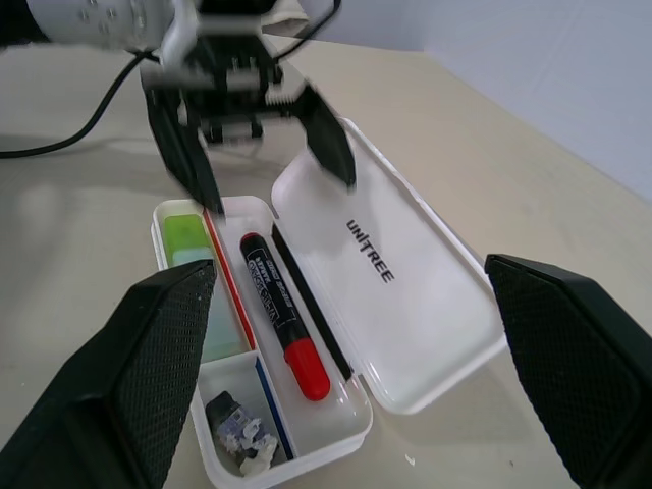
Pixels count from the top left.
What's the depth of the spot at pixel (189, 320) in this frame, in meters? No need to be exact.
About 0.08 m.
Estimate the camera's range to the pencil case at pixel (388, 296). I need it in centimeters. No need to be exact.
About 23 cm.
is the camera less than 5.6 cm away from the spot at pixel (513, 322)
No.
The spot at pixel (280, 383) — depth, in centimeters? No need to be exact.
23 cm, roughly.
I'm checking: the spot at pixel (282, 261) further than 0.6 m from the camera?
No.
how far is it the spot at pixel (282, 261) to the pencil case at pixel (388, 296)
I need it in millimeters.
Straight line: 98 mm.
